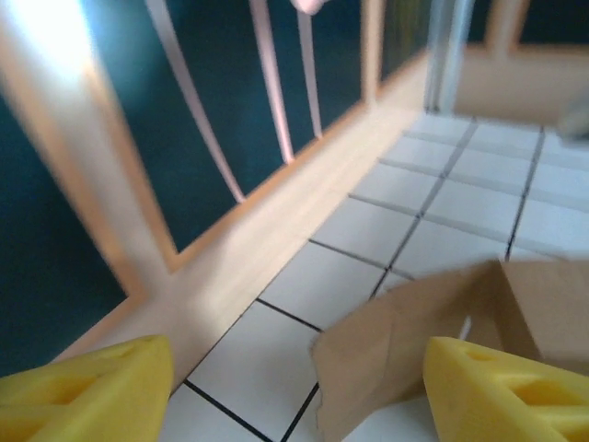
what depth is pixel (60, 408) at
60 millimeters
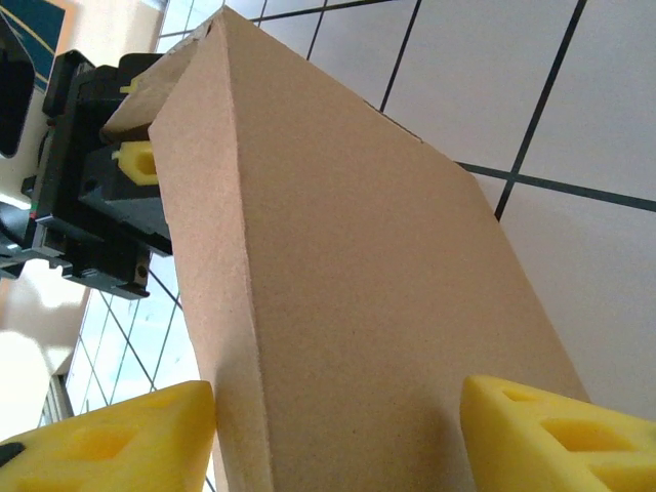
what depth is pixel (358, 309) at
96 millimeters
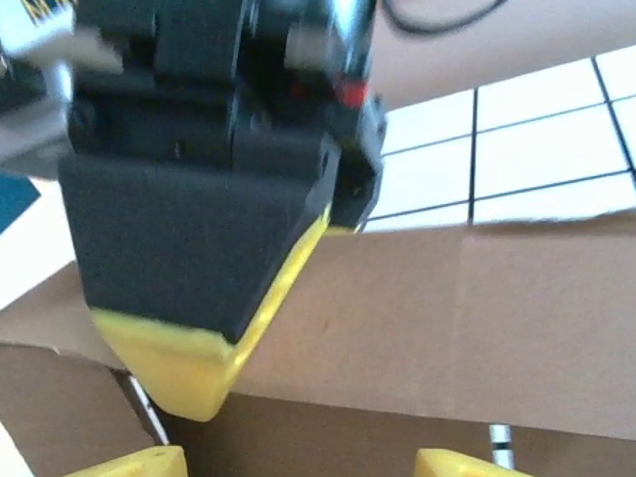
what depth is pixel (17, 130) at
169 millimeters
